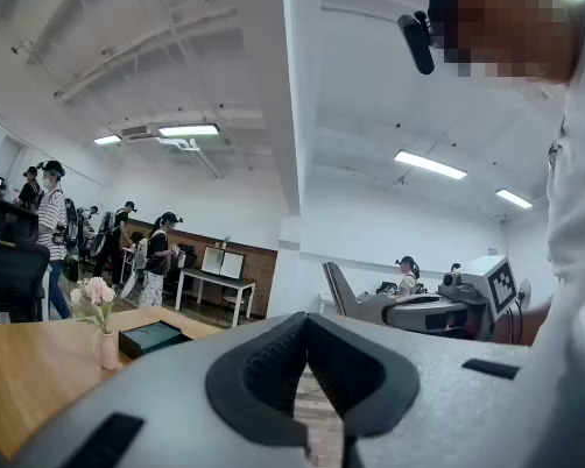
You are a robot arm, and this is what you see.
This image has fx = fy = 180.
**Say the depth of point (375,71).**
The z-distance from the camera to point (375,71) is 144 centimetres.

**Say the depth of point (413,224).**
The z-distance from the camera to point (413,224) is 329 centimetres.

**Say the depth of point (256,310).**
The z-distance from the camera to point (256,310) is 331 centimetres.

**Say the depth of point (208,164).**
The z-distance from the camera to point (208,164) is 323 centimetres.

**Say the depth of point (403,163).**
The z-distance from the camera to point (403,163) is 274 centimetres.

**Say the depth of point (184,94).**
The z-distance from the camera to point (184,94) is 218 centimetres.

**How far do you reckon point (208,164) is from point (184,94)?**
The distance separating point (208,164) and point (184,94) is roughly 137 centimetres.

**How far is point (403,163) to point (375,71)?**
The segment joining point (403,163) and point (375,71) has a length of 179 centimetres.

